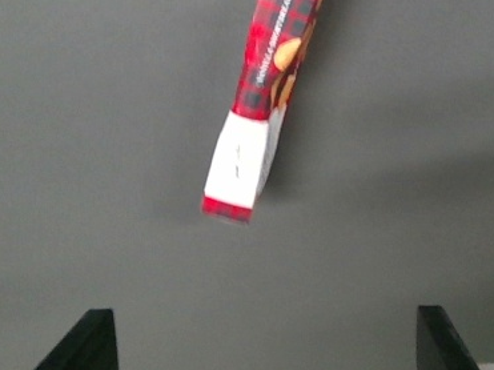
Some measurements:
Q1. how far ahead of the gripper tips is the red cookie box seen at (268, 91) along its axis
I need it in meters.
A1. 0.23 m

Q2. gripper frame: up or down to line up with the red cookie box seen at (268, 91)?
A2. up

